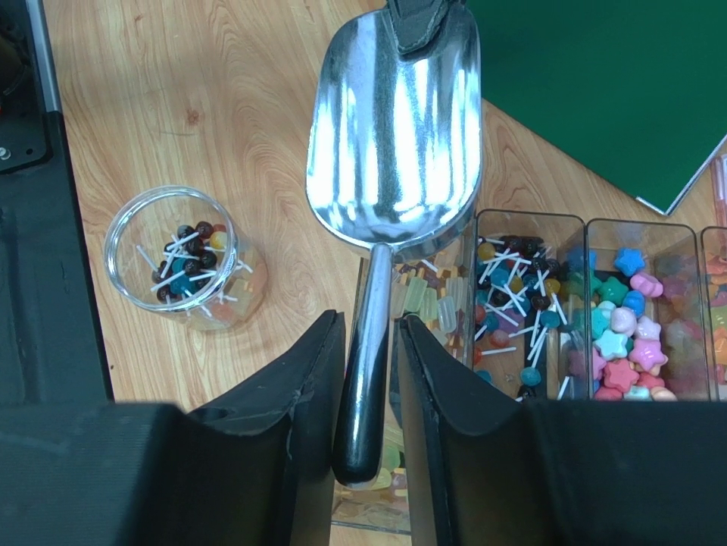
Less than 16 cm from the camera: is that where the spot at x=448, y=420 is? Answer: Yes
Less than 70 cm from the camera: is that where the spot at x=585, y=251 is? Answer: Yes
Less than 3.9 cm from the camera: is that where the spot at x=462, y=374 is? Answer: No
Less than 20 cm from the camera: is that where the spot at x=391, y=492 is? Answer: No
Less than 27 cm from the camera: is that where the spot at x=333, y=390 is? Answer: Yes
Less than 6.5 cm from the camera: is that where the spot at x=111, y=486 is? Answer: Yes
